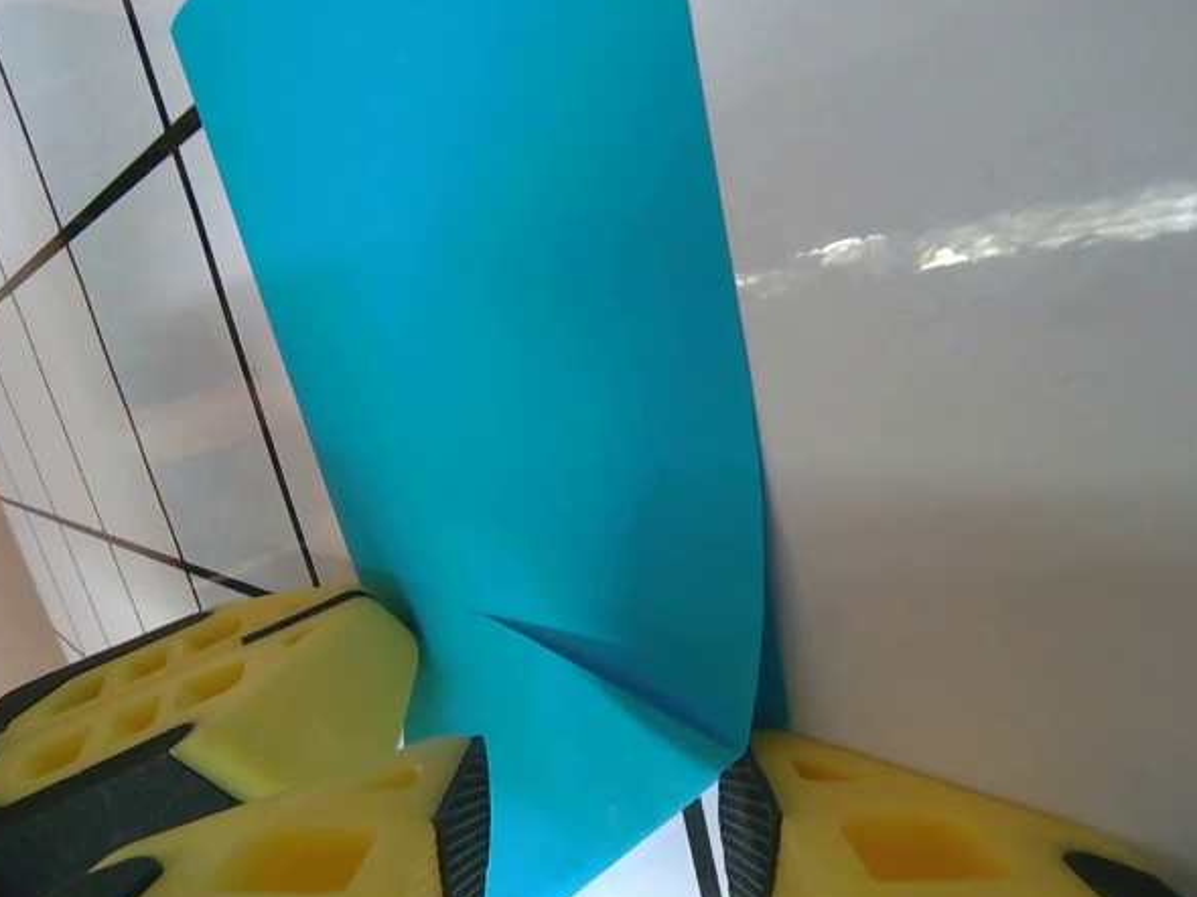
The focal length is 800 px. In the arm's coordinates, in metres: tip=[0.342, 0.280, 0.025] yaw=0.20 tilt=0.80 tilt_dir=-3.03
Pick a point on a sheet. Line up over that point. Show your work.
Sheet: at (528, 388)
Going straight down, the gripper lands at: (661, 732)
Error right in the image ≈ -0.021 m
Error up in the image ≈ 0.040 m
Image right, in the arm's axes = (cos(yaw), sin(yaw)) = (cos(0.20), sin(0.20)) = (0.980, 0.199)
Image up, in the arm's axes = (-sin(yaw), cos(yaw)) = (-0.199, 0.980)
Move = error right · image right + error up · image up = -0.021 · (0.980, 0.199) + 0.040 · (-0.199, 0.980) = (-0.029, 0.035) m
New position = tip + move = (0.342, 0.280) + (-0.029, 0.035) = (0.313, 0.315) m
Distance to move = √((-0.029)² + 0.035²) = 0.045 m
Lined up to begin with (within 0.02 m)? 0.045 ≥ 0.02, so no
